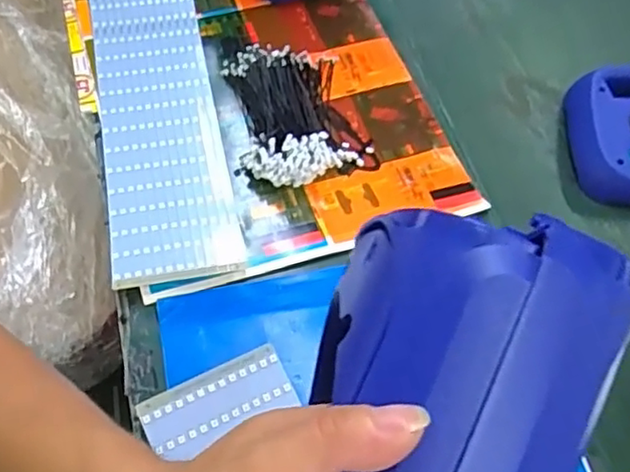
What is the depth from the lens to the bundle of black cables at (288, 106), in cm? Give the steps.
Edge pixels: (238, 157), (374, 156)
Physical size parallel to the image plane ≈ 15.4 cm
Size in pixels = sqrt((374 - 238)^2 + (157 - 156)^2) = 136 px
Focal length ≈ 630 px
Distance from the camera = focal length * physical size / size in pixels = 630 * 15.4 / 136 = 71.3 cm
